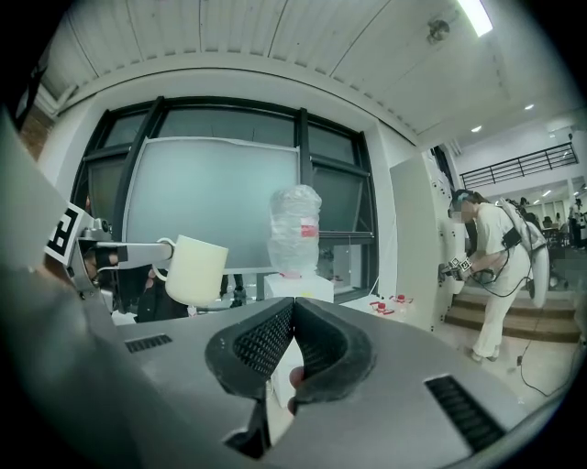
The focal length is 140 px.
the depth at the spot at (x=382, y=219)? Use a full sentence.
In camera coordinates, the spot at (x=382, y=219) has a depth of 146.4 cm.
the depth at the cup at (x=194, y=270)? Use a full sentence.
In camera coordinates, the cup at (x=194, y=270) has a depth of 17.3 cm.
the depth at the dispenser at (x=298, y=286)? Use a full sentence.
In camera coordinates, the dispenser at (x=298, y=286) has a depth of 59.9 cm.
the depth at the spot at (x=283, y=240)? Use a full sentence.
In camera coordinates, the spot at (x=283, y=240) has a depth of 64.1 cm.
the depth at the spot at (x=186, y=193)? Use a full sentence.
In camera coordinates, the spot at (x=186, y=193) has a depth of 101.5 cm.
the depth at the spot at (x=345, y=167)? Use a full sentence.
In camera coordinates, the spot at (x=345, y=167) has a depth of 147.0 cm.
